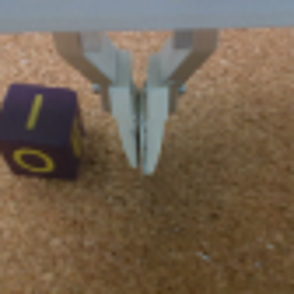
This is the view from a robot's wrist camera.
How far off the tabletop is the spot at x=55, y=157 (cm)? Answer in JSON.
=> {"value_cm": 2}
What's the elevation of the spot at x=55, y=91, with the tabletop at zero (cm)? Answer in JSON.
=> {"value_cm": 3}
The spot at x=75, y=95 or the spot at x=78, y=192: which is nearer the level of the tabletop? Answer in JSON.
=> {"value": "spot at x=78, y=192"}
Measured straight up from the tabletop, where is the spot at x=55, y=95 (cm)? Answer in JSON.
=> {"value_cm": 3}
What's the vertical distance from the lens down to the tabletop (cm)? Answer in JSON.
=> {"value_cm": 18}
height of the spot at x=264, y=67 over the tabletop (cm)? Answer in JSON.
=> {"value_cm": 0}
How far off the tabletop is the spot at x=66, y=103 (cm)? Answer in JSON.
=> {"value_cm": 3}
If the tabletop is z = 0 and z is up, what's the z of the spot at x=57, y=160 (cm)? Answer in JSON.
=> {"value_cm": 2}
